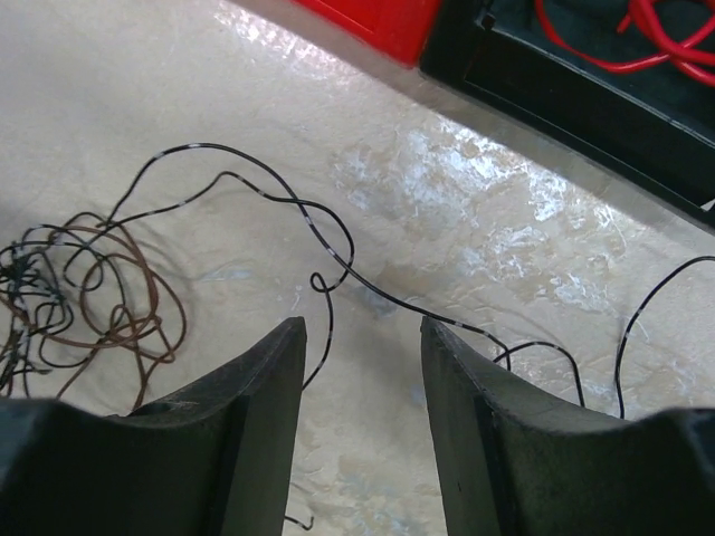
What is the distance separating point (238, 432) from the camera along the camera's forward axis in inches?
2.80

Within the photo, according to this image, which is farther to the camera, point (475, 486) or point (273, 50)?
point (273, 50)

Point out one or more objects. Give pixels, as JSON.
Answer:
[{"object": "single black strand", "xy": [332, 248]}]

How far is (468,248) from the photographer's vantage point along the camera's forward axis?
0.185 meters

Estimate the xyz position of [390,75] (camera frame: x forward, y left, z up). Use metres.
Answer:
(0.175, -0.010, 0.080)

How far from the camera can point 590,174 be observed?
173 millimetres

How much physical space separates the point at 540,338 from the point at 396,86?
0.122 m

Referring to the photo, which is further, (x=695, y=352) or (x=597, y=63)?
(x=695, y=352)

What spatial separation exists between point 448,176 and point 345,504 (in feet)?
0.537

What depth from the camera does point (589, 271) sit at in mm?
181

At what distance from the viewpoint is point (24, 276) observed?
0.212 m

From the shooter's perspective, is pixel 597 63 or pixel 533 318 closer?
pixel 597 63

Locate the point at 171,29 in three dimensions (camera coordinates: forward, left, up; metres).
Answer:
(0.182, 0.082, 0.103)

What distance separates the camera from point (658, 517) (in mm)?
34

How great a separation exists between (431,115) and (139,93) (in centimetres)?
12.6

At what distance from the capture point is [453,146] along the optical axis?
0.583ft

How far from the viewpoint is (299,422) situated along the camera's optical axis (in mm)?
210

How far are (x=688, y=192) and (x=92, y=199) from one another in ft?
0.784
